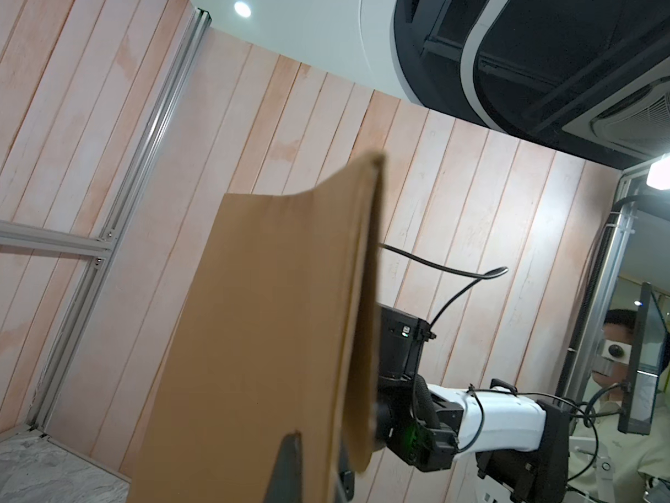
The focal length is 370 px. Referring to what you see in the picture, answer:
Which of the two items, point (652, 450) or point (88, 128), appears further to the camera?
point (652, 450)

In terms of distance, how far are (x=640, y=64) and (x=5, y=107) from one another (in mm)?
2687

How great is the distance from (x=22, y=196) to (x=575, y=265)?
42.53 inches

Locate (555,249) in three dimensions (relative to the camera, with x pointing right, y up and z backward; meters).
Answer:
(0.476, 0.007, -0.855)

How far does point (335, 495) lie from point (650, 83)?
2769 mm

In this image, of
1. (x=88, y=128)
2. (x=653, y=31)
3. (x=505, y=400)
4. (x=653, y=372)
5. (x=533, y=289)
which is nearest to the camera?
(x=505, y=400)

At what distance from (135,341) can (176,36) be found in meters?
0.656

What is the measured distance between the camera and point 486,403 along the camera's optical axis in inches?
17.98

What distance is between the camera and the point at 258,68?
866 mm

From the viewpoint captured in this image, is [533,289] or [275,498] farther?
[533,289]

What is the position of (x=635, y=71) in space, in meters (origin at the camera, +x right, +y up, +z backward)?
(1.596, 0.908, -2.104)

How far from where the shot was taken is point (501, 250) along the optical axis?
0.856 meters

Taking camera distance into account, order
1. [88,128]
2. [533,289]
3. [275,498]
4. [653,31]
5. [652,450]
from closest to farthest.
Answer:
[275,498]
[88,128]
[533,289]
[652,450]
[653,31]

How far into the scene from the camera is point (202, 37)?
2.820ft

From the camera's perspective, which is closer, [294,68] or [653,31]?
[294,68]

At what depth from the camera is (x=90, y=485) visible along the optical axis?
2.135 ft

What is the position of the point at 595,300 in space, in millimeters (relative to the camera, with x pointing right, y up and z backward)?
(523, -91, -804)

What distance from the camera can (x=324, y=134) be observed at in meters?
0.863

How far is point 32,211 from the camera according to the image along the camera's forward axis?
597 millimetres

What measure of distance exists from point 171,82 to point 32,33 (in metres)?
0.333

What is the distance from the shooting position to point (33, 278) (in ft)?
2.121

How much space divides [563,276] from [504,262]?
0.124m

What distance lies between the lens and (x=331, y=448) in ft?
0.245
